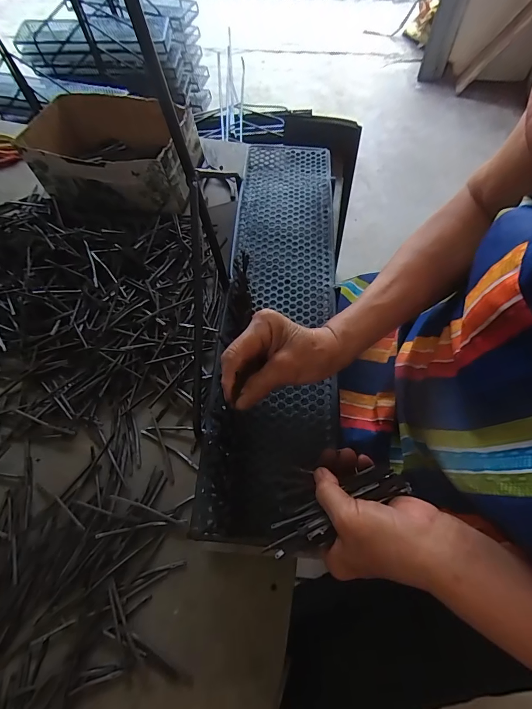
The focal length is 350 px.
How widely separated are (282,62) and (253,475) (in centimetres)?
277.6

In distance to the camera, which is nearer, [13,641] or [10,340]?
[13,641]

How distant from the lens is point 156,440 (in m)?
0.46

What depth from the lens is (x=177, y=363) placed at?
0.50 meters

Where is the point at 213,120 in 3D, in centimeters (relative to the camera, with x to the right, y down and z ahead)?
(-23.4, -104.8, 157.2)

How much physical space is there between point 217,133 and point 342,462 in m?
1.63

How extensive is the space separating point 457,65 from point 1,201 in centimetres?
221.6

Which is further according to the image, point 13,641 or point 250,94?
point 250,94

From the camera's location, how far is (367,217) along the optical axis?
1.43 metres

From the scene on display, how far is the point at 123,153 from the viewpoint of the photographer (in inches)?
29.44

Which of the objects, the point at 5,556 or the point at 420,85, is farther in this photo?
the point at 420,85

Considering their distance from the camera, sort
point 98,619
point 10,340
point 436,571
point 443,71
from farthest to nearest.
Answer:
point 443,71 > point 10,340 > point 98,619 > point 436,571

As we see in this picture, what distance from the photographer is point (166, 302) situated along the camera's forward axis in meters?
0.54

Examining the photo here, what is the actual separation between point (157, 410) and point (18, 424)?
7.42 inches

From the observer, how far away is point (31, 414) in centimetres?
48.1

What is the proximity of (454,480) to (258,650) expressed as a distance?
25.6cm

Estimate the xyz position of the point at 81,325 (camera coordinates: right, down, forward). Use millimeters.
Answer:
(-276, -43, 525)

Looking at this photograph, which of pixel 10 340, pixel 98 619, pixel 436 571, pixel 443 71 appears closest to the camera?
pixel 436 571

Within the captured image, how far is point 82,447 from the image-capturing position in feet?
1.50

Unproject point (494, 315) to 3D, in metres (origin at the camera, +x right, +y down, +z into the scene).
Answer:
(0.143, -0.025, 0.220)

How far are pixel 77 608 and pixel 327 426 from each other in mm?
325

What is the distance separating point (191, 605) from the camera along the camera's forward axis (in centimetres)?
37.2

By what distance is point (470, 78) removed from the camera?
1770 mm
